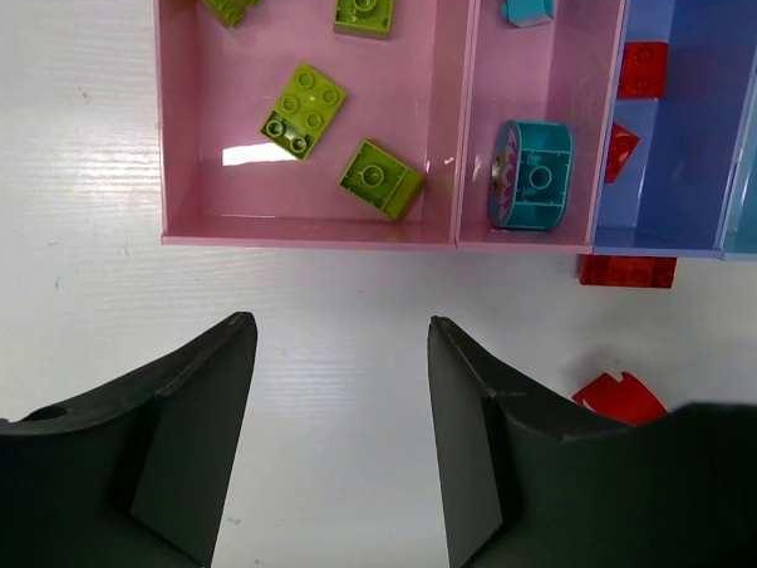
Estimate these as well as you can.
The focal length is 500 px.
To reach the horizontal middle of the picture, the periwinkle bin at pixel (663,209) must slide left.
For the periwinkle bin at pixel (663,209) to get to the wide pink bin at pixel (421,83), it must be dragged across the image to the left.
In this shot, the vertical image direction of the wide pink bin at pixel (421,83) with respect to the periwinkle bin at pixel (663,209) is up.
